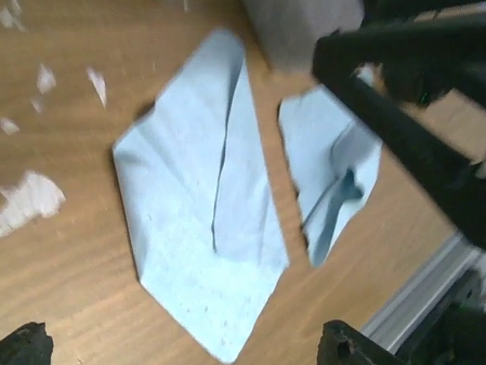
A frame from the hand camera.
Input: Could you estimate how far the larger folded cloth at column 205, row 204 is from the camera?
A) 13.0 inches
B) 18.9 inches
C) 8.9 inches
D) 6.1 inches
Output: C
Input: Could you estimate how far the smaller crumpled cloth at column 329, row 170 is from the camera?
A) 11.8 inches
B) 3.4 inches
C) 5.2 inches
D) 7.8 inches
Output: A
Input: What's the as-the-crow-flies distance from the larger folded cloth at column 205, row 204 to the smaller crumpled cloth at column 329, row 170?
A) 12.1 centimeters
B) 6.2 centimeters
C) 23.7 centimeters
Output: A
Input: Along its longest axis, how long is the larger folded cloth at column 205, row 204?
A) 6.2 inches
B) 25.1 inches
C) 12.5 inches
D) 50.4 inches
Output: A
